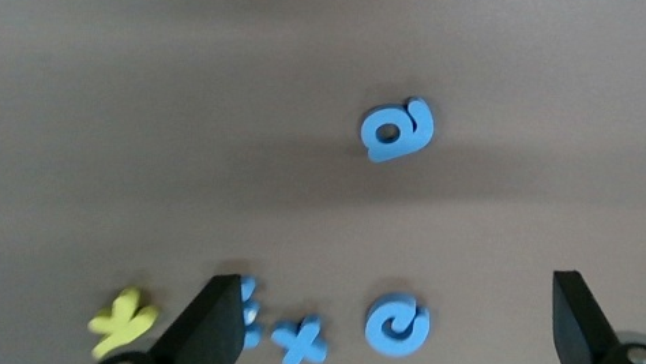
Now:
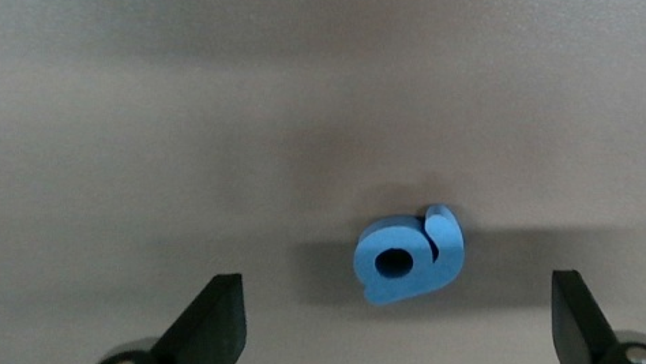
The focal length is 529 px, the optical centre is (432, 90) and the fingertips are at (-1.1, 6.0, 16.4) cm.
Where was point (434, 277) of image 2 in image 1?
[413, 143]
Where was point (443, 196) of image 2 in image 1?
[422, 92]
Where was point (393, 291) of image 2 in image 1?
[387, 152]
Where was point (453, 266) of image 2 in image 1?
[426, 134]
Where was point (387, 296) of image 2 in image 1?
[384, 156]
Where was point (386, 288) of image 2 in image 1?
[384, 150]
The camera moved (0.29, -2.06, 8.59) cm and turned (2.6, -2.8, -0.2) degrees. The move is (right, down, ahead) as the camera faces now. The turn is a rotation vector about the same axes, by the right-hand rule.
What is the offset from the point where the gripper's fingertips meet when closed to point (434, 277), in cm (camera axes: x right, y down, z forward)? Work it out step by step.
Match in image 1: (413, 143)
Lens distortion: small
Without the rotation = (413, 143) rotated by (-2.6, 2.8, 0.2) degrees = (439, 167)
Shift in y = 167 − 277 = -110 px
Pixels from centre = 167 − 90 = 77 px
Depth = (focal length × move down − pixels from centre × move ahead) / shift = (529 × (-2.06) − 77 × 8.59) / (-110) = (-1089.74 − 661.43) / (-110) = -1751.17 / (-110) = 15.9 cm
Right of the camera = (x − centre x) × depth / focal length = (434 − 432) × 15.9 / 529 = 0.1 cm
Down from the camera = (y − centre y) × depth / focal length = (277 − 90) × 15.9 / 529 = 5.6 cm
Offset = (right, down, depth) − fingertips = (0.1, 5.6, 15.9) − (-1.1, 6.0, 16.4) = (1.2, -0.4, -0.5) cm
Between the fingers? yes
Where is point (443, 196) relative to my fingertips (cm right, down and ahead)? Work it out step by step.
Match in image 1: (422, 92)
Lens distortion: small
Without the rotation = (422, 92) rotated by (-2.6, 2.8, 0.2) degrees = (448, 116)
Shift in y = 116 − 196 = -80 px
Pixels from centre = 116 − 90 = 26 px
Depth = (focal length × move down − pixels from centre × move ahead) / shift = (529 × (-2.06) − 26 × 8.59) / (-80) = (-1089.74 − 223.34) / (-80) = -1313.08 / (-80) = 16.4 cm
Right of the camera = (x − centre x) × depth / focal length = (443 − 432) × 16.4 / 529 = 0.3 cm
Down from the camera = (y − centre y) × depth / focal length = (196 − 90) × 16.4 / 529 = 3.3 cm
Offset = (right, down, depth) − fingertips = (0.3, 3.3, 16.4) − (-1.1, 6.0, 16.4) = (1.4, -2.7, 0.0) cm
Between the fingers? no
